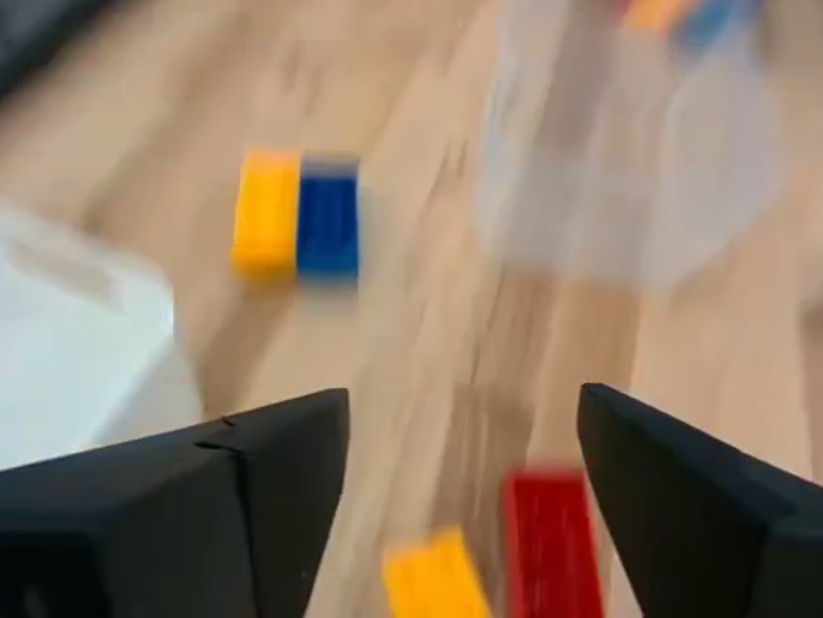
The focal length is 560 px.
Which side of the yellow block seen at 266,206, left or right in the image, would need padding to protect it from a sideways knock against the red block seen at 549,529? right
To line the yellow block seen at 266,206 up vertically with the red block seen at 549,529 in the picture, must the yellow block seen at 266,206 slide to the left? no
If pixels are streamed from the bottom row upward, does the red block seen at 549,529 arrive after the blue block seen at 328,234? no
